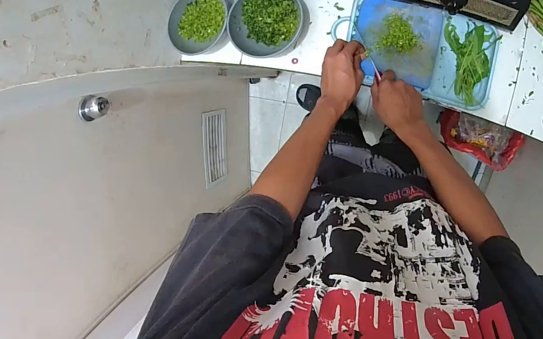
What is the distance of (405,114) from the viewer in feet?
1.631

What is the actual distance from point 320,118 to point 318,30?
10.19 inches

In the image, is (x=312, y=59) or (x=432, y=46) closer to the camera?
(x=432, y=46)

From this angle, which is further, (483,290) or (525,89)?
(525,89)

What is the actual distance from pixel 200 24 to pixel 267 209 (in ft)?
1.713

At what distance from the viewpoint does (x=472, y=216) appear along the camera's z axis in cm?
35.2

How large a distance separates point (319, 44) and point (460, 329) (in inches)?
23.14

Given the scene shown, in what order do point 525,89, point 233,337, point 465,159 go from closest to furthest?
1. point 233,337
2. point 525,89
3. point 465,159

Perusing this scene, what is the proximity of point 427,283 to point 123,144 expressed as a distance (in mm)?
839

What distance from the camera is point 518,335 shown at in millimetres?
177

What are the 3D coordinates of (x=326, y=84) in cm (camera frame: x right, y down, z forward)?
(9.3, -15.3, 53.5)

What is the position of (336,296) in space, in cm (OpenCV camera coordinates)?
(5.5, 10.9, 24.9)

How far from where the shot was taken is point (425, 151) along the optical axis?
450 mm

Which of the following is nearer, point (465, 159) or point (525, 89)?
point (525, 89)

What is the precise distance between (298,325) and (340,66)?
43.7 centimetres

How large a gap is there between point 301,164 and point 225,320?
23.6 centimetres

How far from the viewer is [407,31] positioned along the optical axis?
532mm

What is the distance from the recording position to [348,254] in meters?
0.294

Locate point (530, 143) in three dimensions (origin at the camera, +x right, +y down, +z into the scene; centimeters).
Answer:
(90.0, -13.6, 82.5)

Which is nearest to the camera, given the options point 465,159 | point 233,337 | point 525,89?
point 233,337

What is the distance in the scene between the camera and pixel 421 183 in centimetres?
45.0

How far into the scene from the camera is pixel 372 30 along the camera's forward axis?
0.563m

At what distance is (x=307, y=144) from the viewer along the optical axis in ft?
1.457
